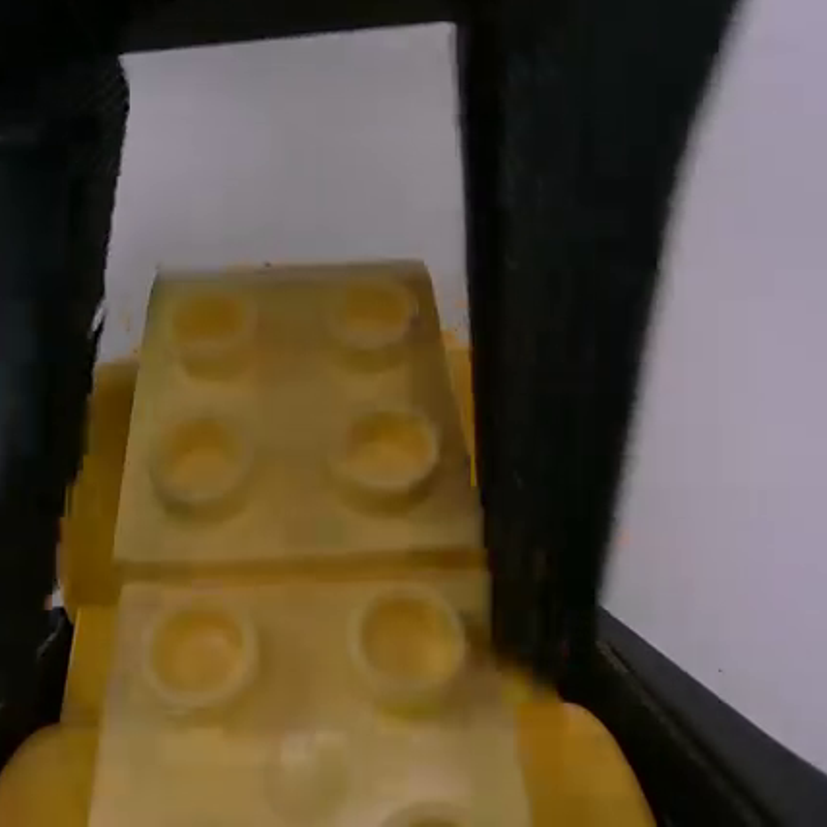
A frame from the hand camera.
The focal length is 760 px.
How far does the yellow taxi assembly sit to either side of the jaws? I need it in mm. No need to be exact. Answer: Approximately 2 millimeters to the left.
Looking at the wrist camera feed, what's the up/down separation between the yellow taxi assembly and the gripper's pointing line? I need it in mm. No need to be exact. Answer: Looks like 34 millimeters up.
